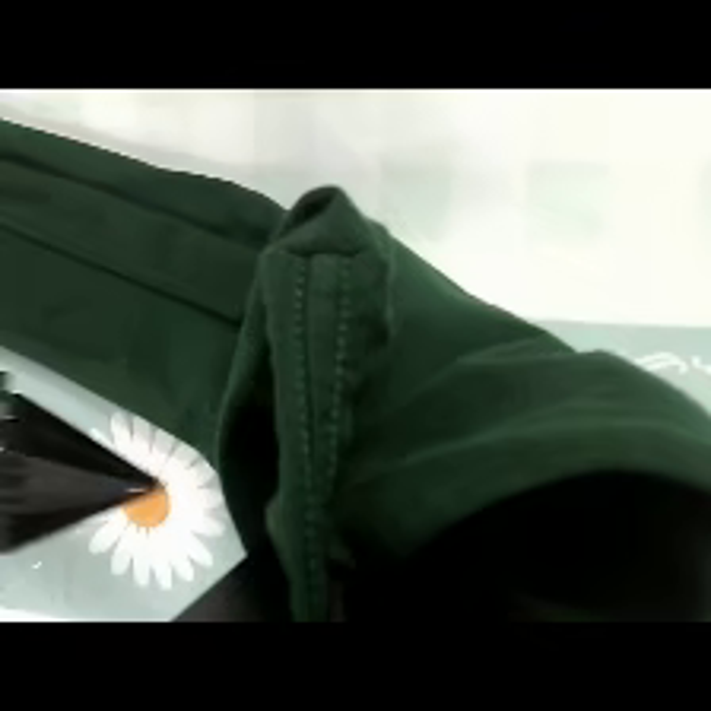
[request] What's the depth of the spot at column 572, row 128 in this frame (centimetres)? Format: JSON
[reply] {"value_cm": 37.5}
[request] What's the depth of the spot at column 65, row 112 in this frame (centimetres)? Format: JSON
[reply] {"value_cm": 47.3}
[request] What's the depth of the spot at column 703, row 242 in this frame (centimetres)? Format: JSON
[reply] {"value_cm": 36.5}
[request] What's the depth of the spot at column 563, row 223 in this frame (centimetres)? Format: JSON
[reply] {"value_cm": 38.5}
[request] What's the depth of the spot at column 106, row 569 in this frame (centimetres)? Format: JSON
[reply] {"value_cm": 51.7}
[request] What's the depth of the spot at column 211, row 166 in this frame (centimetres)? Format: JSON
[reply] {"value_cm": 44.6}
